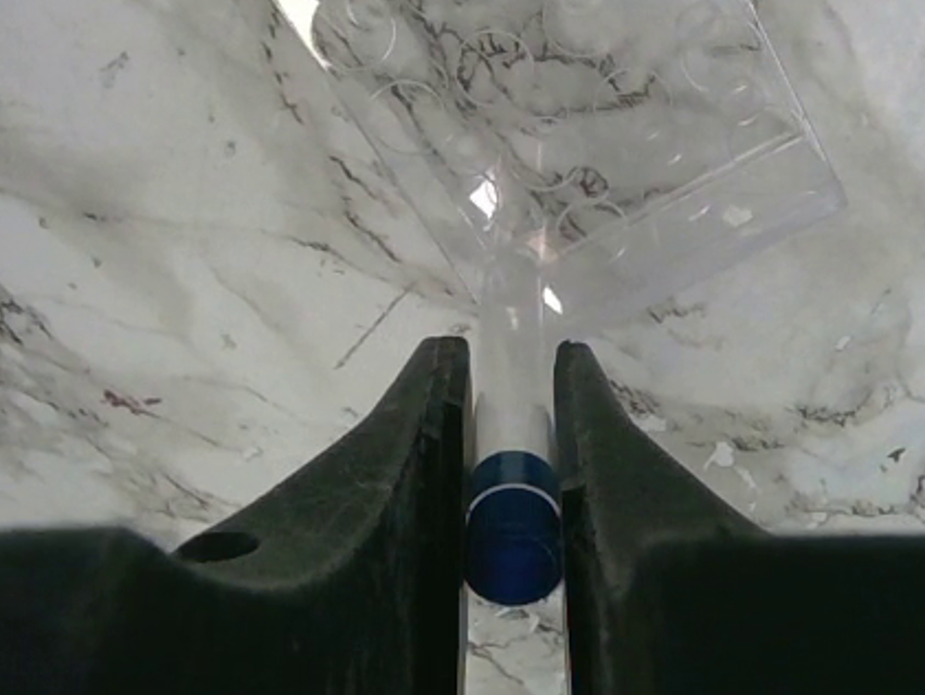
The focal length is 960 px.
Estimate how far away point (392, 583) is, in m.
0.071
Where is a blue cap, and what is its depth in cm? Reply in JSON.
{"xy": [515, 539], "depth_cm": 11.7}
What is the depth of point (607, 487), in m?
0.087
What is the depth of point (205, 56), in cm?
20.7
